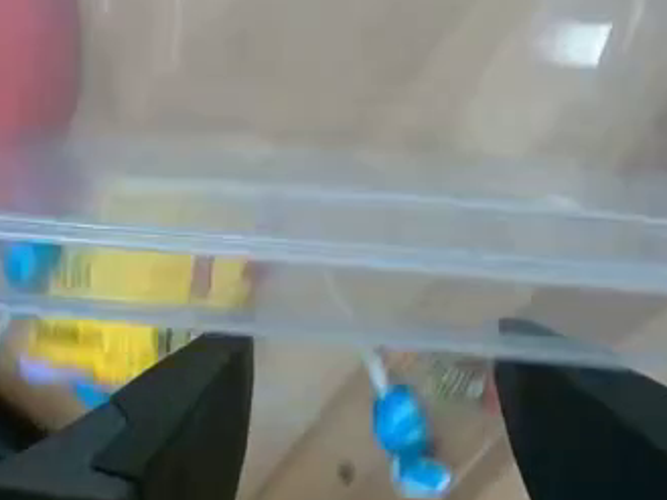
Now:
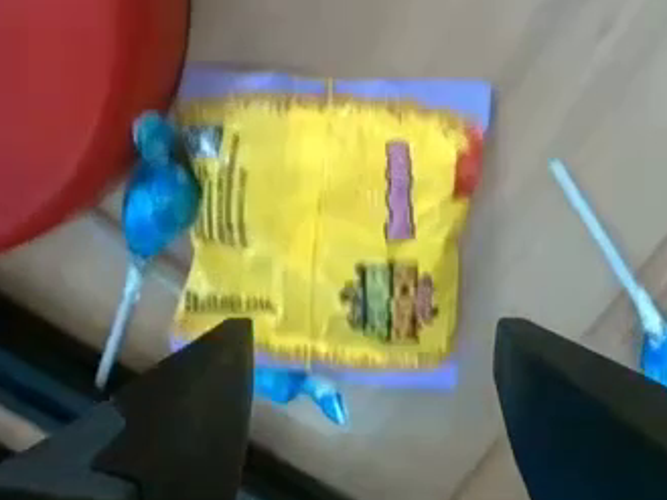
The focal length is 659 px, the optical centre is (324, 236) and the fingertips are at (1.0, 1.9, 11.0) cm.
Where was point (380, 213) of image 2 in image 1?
[188, 283]
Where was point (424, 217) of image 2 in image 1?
[220, 288]
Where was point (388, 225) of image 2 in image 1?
[191, 288]
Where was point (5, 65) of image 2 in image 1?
out of view
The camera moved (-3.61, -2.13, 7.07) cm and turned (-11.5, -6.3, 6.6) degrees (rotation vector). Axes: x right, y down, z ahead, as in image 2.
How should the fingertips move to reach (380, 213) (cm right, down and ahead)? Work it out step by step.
Match in image 1: (188, 283)
Lens distortion: small
Corrected for the turn = (188, 283) rotated by (11.5, 6.3, -6.6) degrees = (260, 162)
Shift in x = 260 − 380 = -120 px
Pixels from centre = 260 − 324 = -64 px
Depth = (focal length × move right − pixels from centre × move ahead) / shift = (659 × (-3.61) − (-64) × 7.07) / (-120) = (-2378.99 − (-452.48)) / (-120) = -1926.51 / (-120) = 16.1 cm
Right of the camera = (x − centre x) × depth / focal length = (380 − 324) × 16.1 / 659 = 1.4 cm
Down from the camera = (y − centre y) × depth / focal length = (213 − 236) × 16.1 / 659 = -0.6 cm
From the fingertips = (right, down, depth) − fingertips = (1.4, -0.6, 16.1) − (1.0, 1.9, 11.0) = (0.4, -2.5, 5.1) cm
If I closed now, would that point be between the fingertips? no
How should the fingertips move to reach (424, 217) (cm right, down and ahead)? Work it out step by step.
Match in image 1: (220, 288)
Lens distortion: small
Corrected for the turn = (220, 288) rotated by (11.5, 6.3, -6.6) degrees = (292, 163)
Shift in x = 292 − 424 = -132 px
Pixels from centre = 292 − 324 = -32 px
Depth = (focal length × move right − pixels from centre × move ahead) / shift = (659 × (-3.61) − (-32) × 7.07) / (-132) = (-2378.99 − (-226.24)) / (-132) = -2152.75 / (-132) = 16.3 cm
Right of the camera = (x − centre x) × depth / focal length = (424 − 324) × 16.3 / 659 = 2.5 cm
Down from the camera = (y − centre y) × depth / focal length = (217 − 236) × 16.3 / 659 = -0.5 cm
From the fingertips = (right, down, depth) − fingertips = (2.5, -0.5, 16.3) − (1.0, 1.9, 11.0) = (1.5, -2.4, 5.3) cm
If I closed now, would that point be between the fingertips? no
